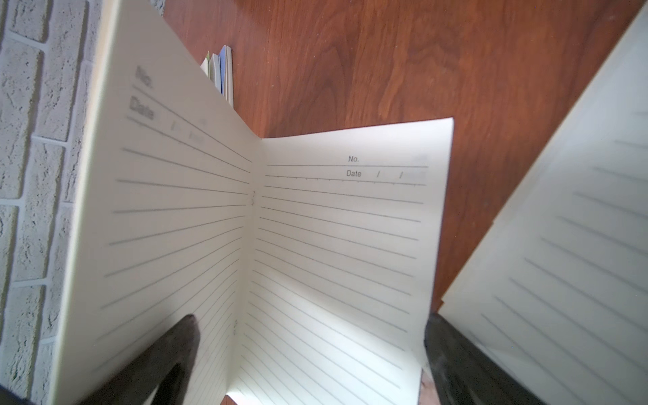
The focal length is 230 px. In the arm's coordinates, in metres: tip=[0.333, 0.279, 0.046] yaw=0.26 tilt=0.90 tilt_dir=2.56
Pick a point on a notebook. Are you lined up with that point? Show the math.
Notebook: pixel (280, 238)
Going straight down, the gripper lands at: (356, 309)
Offset right in the image ≈ -0.061 m
Offset up in the image ≈ 0.034 m
Image right, in the arm's axes = (cos(yaw), sin(yaw)) = (cos(0.26), sin(0.26)) = (0.966, 0.257)
Image up, in the arm's axes = (-sin(yaw), cos(yaw)) = (-0.257, 0.966)
Move = offset right · image right + offset up · image up = -0.061 · (0.966, 0.257) + 0.034 · (-0.257, 0.966) = (-0.068, 0.017) m
Goal = tip + move = (0.333, 0.279) + (-0.068, 0.017) = (0.265, 0.296) m
Distance to move = √((-0.068)² + 0.017²) = 0.070 m
Lined up (within 0.02 m)? 0.070 ≥ 0.02, so no
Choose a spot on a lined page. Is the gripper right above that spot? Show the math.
Lined page: pixel (349, 197)
Going straight down, the gripper lands at: (356, 309)
Offset right in the image ≈ -0.004 m
Offset up in the image ≈ 0.057 m
Image right, in the arm's axes = (cos(yaw), sin(yaw)) = (cos(0.26), sin(0.26)) = (0.966, 0.257)
Image up, in the arm's axes = (-sin(yaw), cos(yaw)) = (-0.257, 0.966)
Move = offset right · image right + offset up · image up = -0.004 · (0.966, 0.257) + 0.057 · (-0.257, 0.966) = (-0.019, 0.054) m
Goal = tip + move = (0.333, 0.279) + (-0.019, 0.054) = (0.314, 0.333) m
Distance to move = √((-0.019)² + 0.054²) = 0.057 m
Lined up (within 0.02 m)? 0.057 ≥ 0.02, so no
